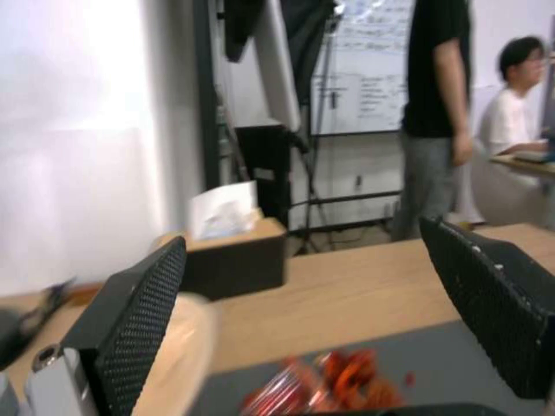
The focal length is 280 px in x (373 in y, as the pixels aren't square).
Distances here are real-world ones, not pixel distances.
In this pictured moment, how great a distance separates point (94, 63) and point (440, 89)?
122.9 cm

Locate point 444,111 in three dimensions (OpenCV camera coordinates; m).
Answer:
(0.720, -0.317, 1.197)

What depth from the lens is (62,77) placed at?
455 mm

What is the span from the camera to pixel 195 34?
57.4 centimetres

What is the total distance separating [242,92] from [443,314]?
2140mm

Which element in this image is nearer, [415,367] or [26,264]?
[415,367]

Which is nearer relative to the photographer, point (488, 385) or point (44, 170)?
point (488, 385)

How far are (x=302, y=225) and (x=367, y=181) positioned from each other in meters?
0.743

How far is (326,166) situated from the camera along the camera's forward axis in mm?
2638

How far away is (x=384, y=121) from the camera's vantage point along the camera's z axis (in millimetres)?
2433

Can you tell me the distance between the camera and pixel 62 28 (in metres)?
0.441

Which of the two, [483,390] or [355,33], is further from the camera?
[355,33]

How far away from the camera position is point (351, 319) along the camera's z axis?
50.3cm

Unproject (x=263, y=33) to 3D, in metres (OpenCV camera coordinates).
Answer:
(-0.042, -0.459, 0.969)

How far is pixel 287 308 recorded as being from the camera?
0.543 metres

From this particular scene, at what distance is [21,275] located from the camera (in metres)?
0.504

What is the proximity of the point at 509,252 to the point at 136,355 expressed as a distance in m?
0.114

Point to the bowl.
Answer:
(188,340)
